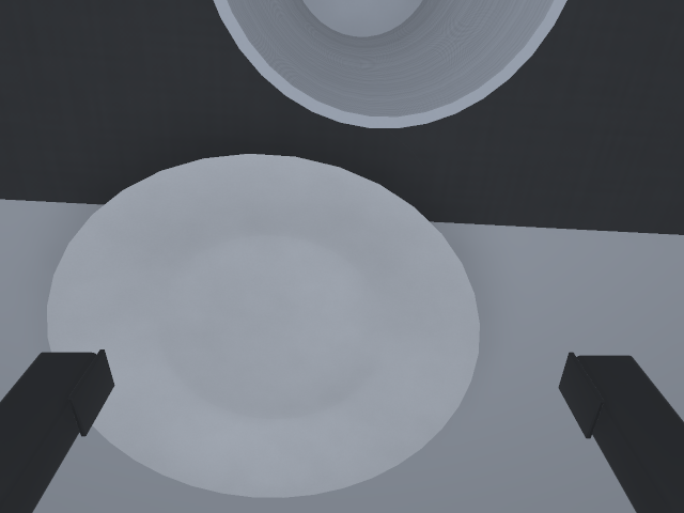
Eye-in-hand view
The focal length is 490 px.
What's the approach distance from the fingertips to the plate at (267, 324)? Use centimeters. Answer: 13
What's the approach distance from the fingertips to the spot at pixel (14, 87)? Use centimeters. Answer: 13
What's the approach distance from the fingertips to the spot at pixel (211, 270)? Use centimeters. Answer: 13
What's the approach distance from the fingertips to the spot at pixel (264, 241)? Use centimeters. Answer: 13
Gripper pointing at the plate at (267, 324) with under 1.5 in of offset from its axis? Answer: Nope.
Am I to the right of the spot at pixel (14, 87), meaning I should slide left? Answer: Yep.
